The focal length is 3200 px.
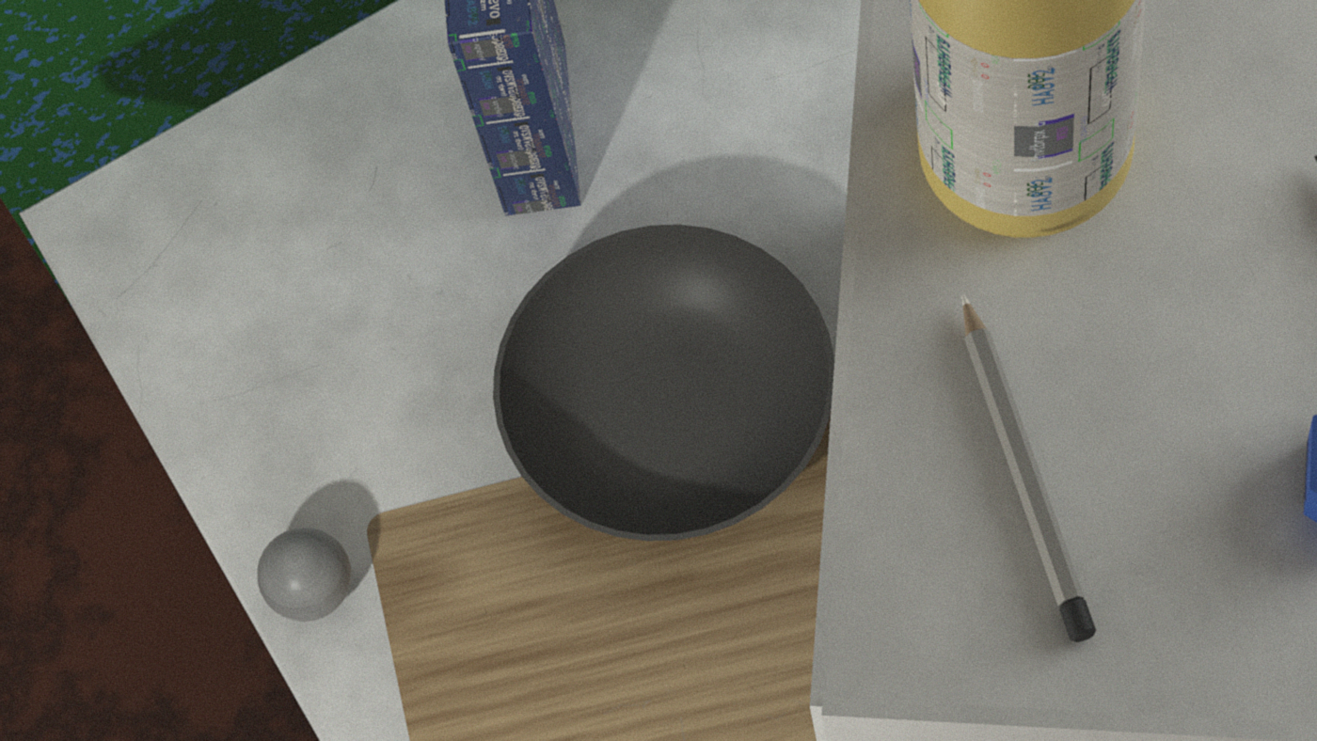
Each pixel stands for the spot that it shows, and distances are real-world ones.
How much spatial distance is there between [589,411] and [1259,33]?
59.3 cm

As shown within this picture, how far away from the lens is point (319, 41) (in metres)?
1.85

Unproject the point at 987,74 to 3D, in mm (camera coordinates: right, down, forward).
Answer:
(89, -80, 867)

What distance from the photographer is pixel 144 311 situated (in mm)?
1565

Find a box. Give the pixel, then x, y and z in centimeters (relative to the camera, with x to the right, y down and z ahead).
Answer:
(517,98), at (-6.4, -12.4, 145.7)

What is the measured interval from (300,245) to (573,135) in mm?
144

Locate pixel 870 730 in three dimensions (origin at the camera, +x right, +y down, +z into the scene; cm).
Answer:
(6.1, 10.3, 91.2)

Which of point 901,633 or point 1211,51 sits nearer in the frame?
point 901,633

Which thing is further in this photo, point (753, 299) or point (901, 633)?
point (753, 299)

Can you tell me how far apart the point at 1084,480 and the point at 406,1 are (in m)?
0.77

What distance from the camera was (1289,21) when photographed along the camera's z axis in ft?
3.20

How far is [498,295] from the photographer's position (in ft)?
5.08

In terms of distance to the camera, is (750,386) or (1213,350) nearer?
(1213,350)

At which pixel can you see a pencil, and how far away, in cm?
[1027, 478], 91.8 cm

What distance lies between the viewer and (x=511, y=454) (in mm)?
1470

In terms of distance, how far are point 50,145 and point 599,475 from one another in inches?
18.10

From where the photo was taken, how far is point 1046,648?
2.968ft

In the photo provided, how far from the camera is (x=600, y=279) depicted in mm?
1519

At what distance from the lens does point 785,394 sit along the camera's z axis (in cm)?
149.9
